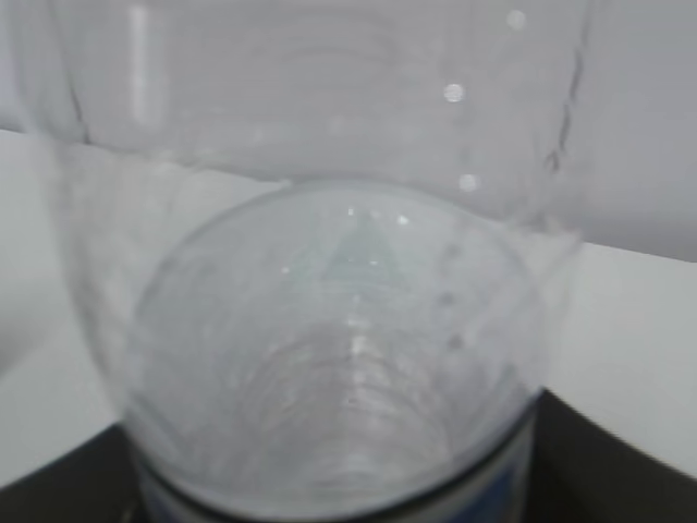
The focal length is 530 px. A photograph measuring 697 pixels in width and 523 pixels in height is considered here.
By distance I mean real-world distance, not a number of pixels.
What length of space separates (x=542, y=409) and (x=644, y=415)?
0.604 feet

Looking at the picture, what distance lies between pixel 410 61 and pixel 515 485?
0.35 meters

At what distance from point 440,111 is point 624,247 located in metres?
0.16

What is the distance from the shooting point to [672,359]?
258mm

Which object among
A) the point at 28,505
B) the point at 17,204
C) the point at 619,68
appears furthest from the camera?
the point at 17,204

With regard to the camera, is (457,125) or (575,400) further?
(457,125)

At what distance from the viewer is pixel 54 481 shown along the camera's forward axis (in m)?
0.07

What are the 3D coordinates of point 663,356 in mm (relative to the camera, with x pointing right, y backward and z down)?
(151, -260, 55)

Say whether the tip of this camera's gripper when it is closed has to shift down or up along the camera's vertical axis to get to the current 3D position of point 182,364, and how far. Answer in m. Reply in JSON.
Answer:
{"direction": "down", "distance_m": 0.033}

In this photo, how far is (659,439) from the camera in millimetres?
223

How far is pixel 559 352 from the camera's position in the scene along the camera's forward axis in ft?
0.87

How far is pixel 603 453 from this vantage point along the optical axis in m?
0.07

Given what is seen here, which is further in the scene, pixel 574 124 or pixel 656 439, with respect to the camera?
pixel 574 124

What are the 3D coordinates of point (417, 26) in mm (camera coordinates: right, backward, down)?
(46, -367, -147)

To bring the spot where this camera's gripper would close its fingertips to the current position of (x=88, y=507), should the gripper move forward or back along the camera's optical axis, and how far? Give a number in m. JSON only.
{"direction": "back", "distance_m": 0.062}

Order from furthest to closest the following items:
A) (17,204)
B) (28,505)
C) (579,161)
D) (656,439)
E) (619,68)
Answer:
(17,204) → (579,161) → (619,68) → (656,439) → (28,505)

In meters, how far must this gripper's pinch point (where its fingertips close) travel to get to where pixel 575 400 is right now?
0.16

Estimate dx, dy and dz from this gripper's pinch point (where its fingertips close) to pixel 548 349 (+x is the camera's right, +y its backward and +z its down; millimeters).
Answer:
(99, -145, 28)

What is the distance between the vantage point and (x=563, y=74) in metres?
0.34

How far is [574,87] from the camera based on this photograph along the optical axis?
338mm

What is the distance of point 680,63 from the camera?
0.30 meters

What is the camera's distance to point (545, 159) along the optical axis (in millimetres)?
377

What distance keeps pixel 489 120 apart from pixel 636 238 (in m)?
0.13

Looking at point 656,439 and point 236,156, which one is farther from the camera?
point 236,156

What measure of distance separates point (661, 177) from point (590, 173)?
0.134ft

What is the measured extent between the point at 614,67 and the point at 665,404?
0.19 metres

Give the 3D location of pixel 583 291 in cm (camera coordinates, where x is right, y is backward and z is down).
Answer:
(13.0, -30.1, 2.8)
